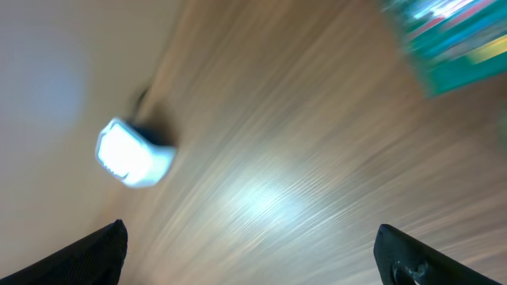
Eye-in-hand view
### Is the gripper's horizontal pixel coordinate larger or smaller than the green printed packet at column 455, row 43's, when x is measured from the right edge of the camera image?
Larger

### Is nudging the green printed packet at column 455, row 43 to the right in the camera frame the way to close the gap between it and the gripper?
No

